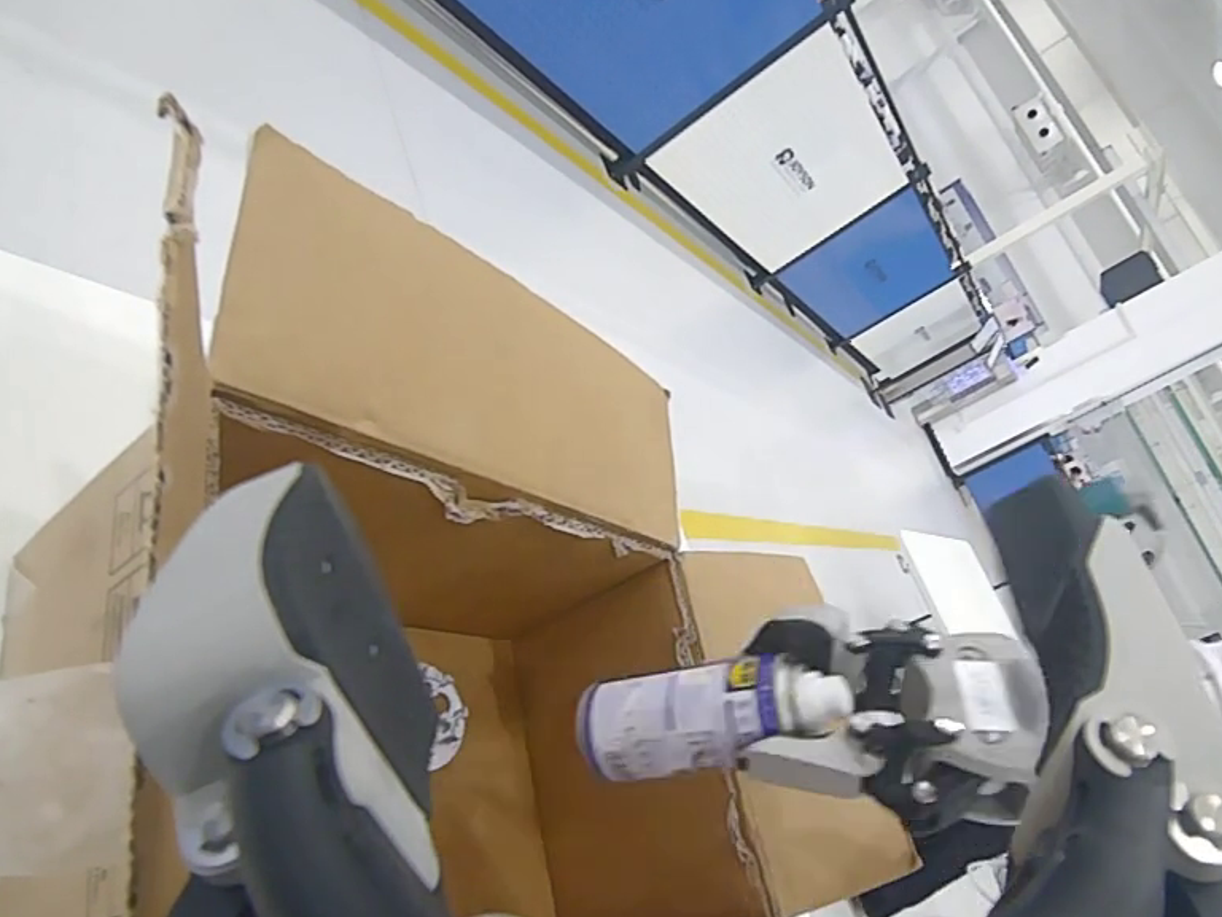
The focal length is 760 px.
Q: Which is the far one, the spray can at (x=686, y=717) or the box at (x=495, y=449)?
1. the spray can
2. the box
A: 2
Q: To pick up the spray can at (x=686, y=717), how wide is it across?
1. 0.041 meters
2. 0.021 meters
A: 1
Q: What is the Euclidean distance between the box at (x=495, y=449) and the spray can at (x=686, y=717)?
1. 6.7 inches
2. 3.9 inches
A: 1
